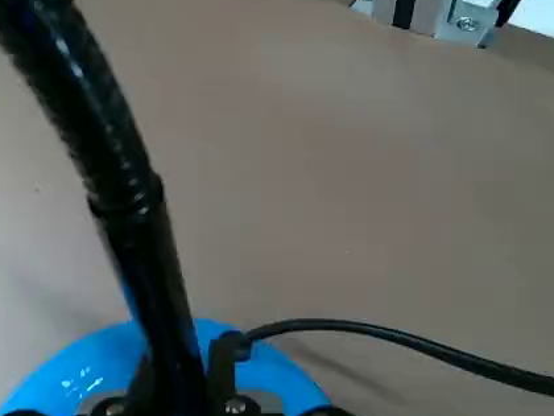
Getting the TCP in line with the black gooseneck at (67, 101) takes 10 millimeters to the left and 75 millimeters up.
The z-distance from the camera to the black gooseneck at (67, 101) is 62 millimeters.
